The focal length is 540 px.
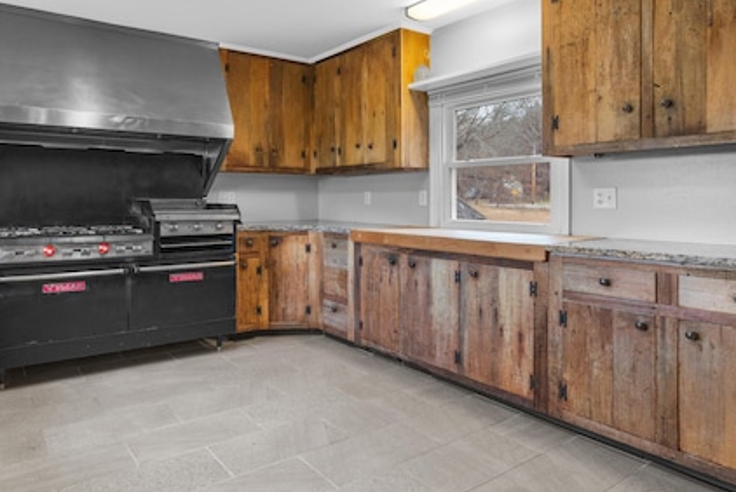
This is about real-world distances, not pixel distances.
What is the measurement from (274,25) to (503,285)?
2543mm

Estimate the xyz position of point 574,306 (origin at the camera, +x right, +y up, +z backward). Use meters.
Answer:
(0.97, -0.28, -2.69)

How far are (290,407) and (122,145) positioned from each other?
227cm

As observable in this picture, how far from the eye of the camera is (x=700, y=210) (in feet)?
9.18

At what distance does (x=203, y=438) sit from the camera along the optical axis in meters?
2.56

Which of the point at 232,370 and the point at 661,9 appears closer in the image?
the point at 661,9

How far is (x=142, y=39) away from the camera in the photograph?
149 inches

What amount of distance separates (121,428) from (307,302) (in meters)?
1.96

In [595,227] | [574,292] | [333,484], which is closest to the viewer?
[333,484]

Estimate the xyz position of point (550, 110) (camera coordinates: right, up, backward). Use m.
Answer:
(1.00, 0.75, -3.02)

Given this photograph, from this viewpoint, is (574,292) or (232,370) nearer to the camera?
(574,292)

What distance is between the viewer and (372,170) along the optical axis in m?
4.58

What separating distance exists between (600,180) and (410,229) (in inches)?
54.2

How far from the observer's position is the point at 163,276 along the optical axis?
362 cm

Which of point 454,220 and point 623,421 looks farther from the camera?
point 454,220

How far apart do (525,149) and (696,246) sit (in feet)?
4.38

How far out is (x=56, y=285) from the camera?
3.20m

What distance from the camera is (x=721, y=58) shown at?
2432 millimetres

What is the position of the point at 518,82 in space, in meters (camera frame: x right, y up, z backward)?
(0.99, 1.09, -3.60)

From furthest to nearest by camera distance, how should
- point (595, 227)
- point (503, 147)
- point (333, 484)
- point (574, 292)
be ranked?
point (503, 147) → point (595, 227) → point (574, 292) → point (333, 484)

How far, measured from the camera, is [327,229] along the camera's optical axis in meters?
4.25

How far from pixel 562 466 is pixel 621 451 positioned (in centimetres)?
35

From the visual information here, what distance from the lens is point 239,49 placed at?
4.46 metres
